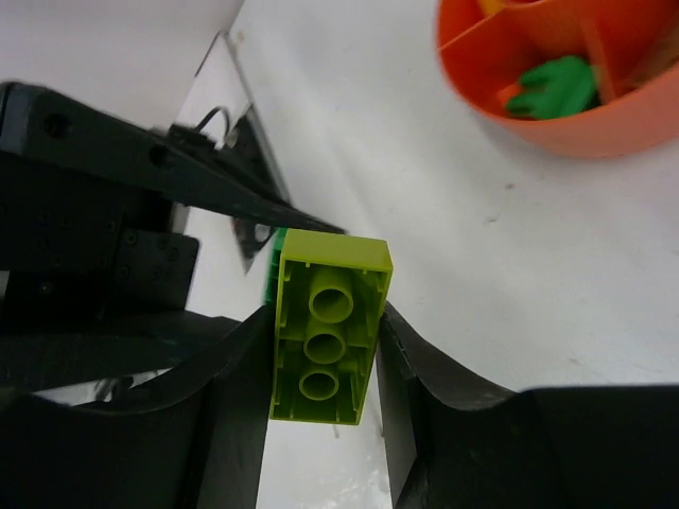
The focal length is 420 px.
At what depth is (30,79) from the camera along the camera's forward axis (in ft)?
2.106

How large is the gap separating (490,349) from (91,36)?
0.705 metres

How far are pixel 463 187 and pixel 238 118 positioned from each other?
40.3 centimetres

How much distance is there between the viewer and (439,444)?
0.173ft

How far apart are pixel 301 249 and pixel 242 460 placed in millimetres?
58

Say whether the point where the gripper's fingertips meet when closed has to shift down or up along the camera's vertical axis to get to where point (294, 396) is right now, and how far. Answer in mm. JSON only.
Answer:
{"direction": "down", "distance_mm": 28}

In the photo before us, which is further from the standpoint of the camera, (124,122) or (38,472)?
(124,122)

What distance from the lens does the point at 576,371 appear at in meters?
0.257

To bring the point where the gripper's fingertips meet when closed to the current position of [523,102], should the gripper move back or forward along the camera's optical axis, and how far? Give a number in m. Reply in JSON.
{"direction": "forward", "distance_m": 0.073}

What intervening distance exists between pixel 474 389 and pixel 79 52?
78.2 centimetres

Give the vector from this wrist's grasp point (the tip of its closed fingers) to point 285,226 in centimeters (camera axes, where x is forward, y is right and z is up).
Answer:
(2.4, -1.8, 3.2)

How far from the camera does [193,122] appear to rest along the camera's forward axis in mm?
730

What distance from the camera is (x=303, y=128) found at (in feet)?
1.617

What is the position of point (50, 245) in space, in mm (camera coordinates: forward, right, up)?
(149, -105, 4)

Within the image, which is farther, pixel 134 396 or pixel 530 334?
pixel 530 334

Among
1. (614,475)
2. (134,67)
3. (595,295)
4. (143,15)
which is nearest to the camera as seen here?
(614,475)

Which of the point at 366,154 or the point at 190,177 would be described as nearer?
the point at 190,177

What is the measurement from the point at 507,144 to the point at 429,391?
0.906 feet

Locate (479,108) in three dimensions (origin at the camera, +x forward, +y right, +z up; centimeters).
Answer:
(21.7, 7.1, 7.7)

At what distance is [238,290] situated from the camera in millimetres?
573

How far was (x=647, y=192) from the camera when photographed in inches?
9.35

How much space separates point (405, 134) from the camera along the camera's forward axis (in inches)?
14.79

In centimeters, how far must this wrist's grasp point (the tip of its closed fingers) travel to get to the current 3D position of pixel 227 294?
47.5

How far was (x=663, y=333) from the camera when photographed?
0.227 m

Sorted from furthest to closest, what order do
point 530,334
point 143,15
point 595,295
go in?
point 143,15 → point 530,334 → point 595,295

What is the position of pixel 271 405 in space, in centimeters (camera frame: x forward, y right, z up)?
(14.0, -2.4, -5.0)

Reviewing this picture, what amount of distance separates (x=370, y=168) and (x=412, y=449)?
0.358m
